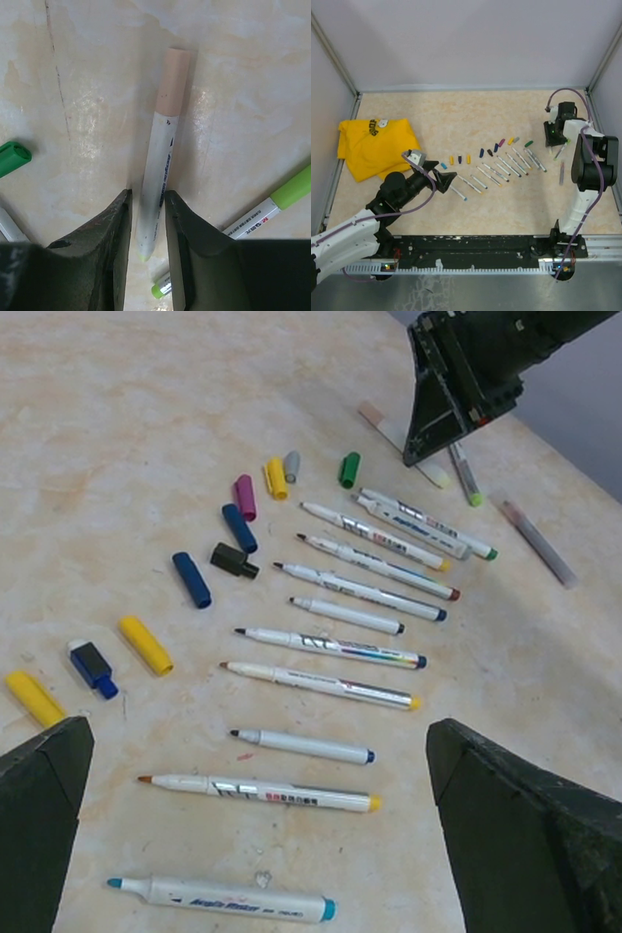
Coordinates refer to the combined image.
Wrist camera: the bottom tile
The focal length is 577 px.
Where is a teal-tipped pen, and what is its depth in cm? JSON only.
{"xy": [222, 897], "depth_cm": 27.3}
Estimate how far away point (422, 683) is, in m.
0.397
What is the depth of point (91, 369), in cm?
49.2
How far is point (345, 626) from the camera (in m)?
0.406
